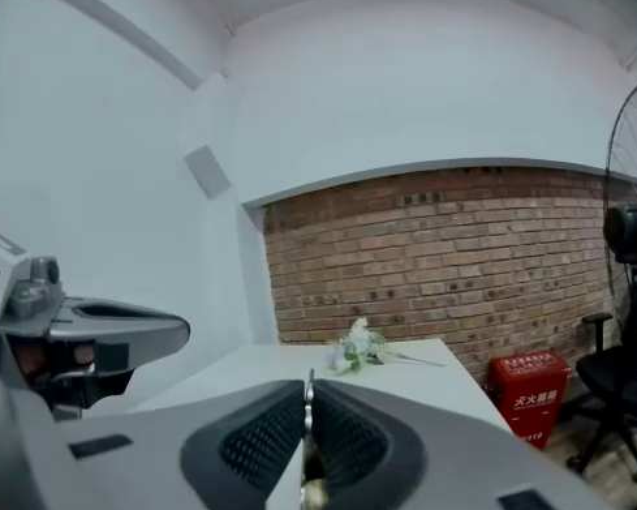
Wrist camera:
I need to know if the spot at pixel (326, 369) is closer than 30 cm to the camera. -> no
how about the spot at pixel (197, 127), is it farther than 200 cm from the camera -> no
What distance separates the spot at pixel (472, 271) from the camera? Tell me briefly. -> The camera is 77.6 cm from the spot at pixel (472, 271).
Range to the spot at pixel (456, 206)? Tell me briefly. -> I'd say 81.5 cm.
